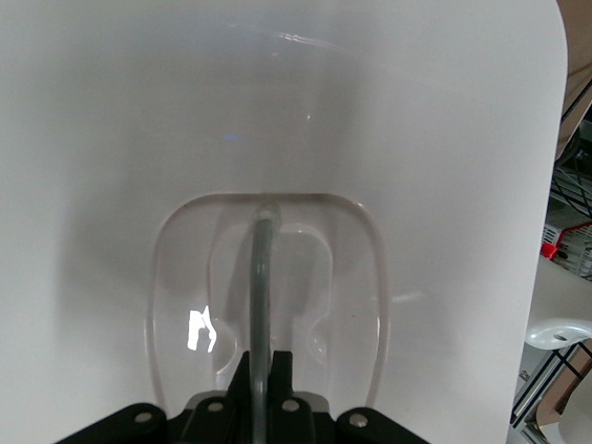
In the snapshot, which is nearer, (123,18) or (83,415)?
(123,18)

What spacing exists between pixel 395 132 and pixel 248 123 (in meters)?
0.065

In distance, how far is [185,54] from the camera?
0.513ft

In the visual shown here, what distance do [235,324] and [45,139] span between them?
0.369ft

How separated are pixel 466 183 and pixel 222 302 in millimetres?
127

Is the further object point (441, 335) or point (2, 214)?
point (441, 335)

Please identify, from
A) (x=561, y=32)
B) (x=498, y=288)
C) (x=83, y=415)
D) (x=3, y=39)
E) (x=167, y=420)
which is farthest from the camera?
(x=498, y=288)

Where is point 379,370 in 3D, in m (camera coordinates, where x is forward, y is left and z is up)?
(0.218, -0.045, -0.079)

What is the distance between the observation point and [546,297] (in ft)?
1.672

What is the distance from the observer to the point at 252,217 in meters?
0.182

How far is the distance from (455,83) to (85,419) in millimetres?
225

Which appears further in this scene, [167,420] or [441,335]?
[441,335]

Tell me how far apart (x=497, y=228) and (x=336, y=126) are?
0.311ft

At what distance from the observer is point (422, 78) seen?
17.3 centimetres

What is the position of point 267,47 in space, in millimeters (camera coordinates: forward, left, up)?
(159, 11, 68)

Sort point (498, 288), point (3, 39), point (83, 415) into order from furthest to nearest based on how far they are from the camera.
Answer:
point (498, 288) → point (83, 415) → point (3, 39)

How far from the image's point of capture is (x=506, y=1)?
0.527 ft

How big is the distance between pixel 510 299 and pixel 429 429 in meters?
0.086

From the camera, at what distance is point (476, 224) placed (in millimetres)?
198

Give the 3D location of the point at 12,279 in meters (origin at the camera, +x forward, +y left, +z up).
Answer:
(0.166, 0.118, -0.024)

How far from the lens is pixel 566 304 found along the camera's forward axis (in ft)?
1.597

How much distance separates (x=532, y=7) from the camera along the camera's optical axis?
0.528 ft

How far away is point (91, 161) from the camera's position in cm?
16.6
